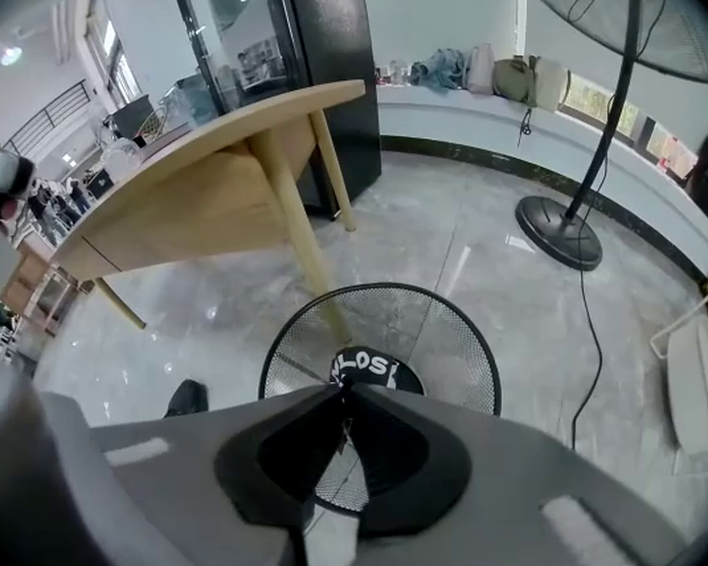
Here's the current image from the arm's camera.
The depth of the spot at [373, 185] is 0.889 meters.
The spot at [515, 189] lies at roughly 0.797 meters from the camera.
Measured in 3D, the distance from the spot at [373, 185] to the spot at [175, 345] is 1.027 meters.
